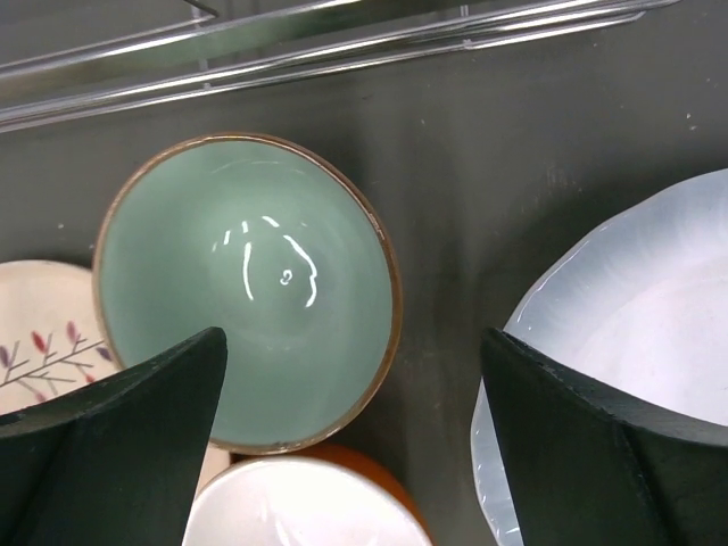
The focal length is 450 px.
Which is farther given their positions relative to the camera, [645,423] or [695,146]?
[695,146]

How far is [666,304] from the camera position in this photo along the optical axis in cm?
18.0

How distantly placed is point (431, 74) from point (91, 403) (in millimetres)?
179

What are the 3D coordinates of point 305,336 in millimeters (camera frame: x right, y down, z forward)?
(-26, 26, 199)

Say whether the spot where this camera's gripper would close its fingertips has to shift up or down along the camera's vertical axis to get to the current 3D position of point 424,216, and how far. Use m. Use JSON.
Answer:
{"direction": "up", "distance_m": 0.048}

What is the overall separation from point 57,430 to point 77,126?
0.714ft

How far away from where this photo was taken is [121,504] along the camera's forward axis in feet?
0.28

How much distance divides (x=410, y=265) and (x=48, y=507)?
0.545 feet

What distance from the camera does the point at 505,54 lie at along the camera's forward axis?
0.19 metres

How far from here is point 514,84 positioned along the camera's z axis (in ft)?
0.63

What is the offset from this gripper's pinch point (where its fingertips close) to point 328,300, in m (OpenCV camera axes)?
(-0.012, -0.010, 0.047)

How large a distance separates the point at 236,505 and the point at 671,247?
0.21m

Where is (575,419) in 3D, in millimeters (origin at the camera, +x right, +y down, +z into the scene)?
(41, 27, 85)

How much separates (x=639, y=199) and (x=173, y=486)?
202 mm

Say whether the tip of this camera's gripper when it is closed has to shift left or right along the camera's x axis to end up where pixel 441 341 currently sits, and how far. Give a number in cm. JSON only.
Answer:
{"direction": "right", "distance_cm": 4.1}

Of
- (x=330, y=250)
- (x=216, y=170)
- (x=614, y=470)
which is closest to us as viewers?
(x=614, y=470)

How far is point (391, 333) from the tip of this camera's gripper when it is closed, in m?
0.01

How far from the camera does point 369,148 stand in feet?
0.68

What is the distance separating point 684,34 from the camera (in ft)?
0.58

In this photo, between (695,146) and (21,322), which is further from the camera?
(21,322)

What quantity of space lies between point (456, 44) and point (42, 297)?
0.25 m

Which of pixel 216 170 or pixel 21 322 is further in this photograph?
pixel 21 322

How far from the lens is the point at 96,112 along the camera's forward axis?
0.23 m

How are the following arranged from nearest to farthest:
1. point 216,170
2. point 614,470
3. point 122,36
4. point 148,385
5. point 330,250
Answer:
1. point 614,470
2. point 148,385
3. point 216,170
4. point 330,250
5. point 122,36

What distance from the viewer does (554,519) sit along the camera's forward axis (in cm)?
9.4

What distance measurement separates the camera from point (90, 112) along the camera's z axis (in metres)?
0.23

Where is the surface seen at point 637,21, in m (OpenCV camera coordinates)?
(0.111, -0.104, 0.179)
